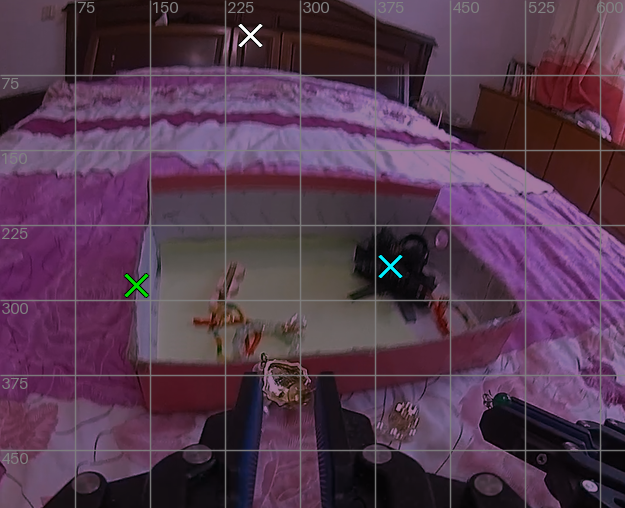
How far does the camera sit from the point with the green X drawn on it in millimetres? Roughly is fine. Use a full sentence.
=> The point with the green X drawn on it appears at a camera distance of 206 mm.
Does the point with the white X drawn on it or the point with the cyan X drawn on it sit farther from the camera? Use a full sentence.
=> Comparing the point with the white X drawn on it with the point with the cyan X drawn on it, the object at greater depth is the point with the white X drawn on it.
